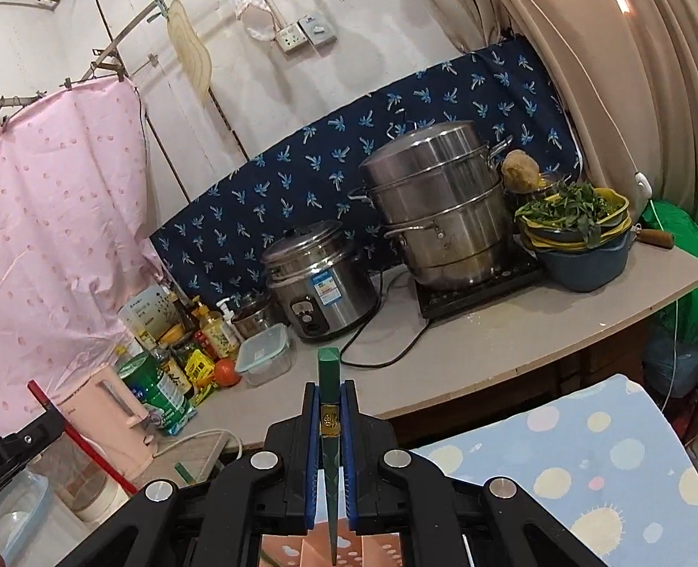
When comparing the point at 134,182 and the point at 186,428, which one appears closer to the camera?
the point at 186,428

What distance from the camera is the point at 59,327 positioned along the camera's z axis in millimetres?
642

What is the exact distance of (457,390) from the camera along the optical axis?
1.607 feet

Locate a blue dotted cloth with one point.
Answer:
(602,490)

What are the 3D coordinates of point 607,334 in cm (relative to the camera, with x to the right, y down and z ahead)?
(42.0, 7.1, 42.7)

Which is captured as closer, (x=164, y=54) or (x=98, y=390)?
(x=98, y=390)

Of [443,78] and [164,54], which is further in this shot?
[164,54]

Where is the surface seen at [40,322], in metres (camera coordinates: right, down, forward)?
(-0.769, 0.078, 0.583)

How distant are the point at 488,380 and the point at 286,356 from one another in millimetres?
483

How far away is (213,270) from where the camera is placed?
3.765 ft

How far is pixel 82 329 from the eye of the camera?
725 millimetres

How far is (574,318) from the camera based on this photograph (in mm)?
491

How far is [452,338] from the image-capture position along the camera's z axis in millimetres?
620

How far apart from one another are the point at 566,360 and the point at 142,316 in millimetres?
1201

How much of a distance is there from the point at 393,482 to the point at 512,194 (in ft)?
2.640

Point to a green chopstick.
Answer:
(329, 380)

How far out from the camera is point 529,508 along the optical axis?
5.0cm

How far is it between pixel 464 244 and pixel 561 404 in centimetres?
34.4

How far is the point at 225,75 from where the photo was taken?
0.964 metres
